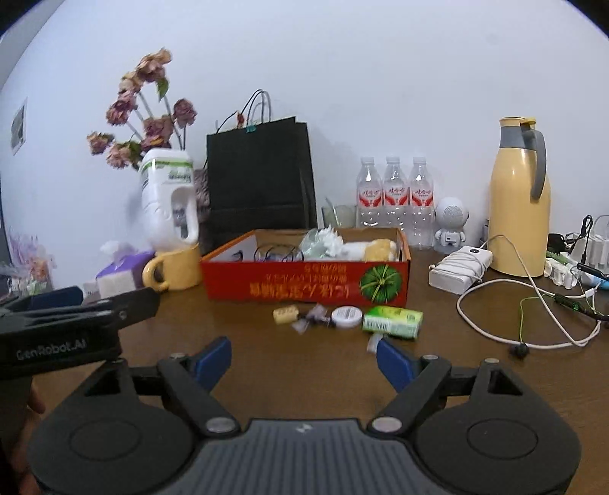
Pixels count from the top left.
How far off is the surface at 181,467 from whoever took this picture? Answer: 0.040 m
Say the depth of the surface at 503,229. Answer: 0.444 m
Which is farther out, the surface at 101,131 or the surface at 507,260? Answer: the surface at 101,131
